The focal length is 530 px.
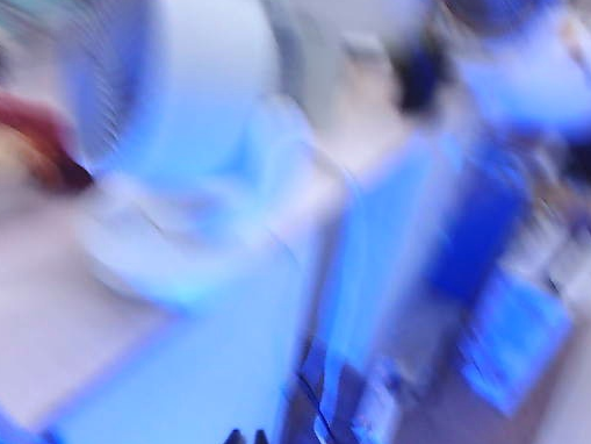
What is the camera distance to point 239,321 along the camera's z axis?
0.641 metres

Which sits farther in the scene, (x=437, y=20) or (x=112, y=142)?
(x=437, y=20)

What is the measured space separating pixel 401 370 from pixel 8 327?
3.579ft

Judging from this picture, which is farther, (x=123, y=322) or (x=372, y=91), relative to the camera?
(x=372, y=91)

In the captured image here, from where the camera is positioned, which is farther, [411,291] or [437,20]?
[411,291]

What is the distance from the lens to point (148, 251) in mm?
545

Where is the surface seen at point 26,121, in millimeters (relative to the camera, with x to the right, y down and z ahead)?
(-327, -122, 645)

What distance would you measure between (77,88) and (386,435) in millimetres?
1085

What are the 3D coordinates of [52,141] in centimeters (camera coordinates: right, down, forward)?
(-29.9, -9.9, 65.4)

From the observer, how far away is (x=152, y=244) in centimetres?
55.3

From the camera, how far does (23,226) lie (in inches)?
24.67

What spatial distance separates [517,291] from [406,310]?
477 millimetres

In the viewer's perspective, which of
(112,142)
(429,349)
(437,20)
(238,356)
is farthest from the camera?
(429,349)

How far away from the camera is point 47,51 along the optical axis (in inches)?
37.23

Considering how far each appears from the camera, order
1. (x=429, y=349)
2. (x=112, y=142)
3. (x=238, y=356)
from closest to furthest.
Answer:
(x=112, y=142)
(x=238, y=356)
(x=429, y=349)

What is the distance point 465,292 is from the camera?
159.9 centimetres

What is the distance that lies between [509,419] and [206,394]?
39.08 inches

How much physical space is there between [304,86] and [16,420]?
1.973 ft

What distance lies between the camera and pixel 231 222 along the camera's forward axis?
1.663 ft

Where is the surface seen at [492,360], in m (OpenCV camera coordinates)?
(0.489, 0.344, 1.311)

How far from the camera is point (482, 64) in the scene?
3.430ft

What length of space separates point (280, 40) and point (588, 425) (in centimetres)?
124.8

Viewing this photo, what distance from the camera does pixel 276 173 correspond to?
0.477 meters
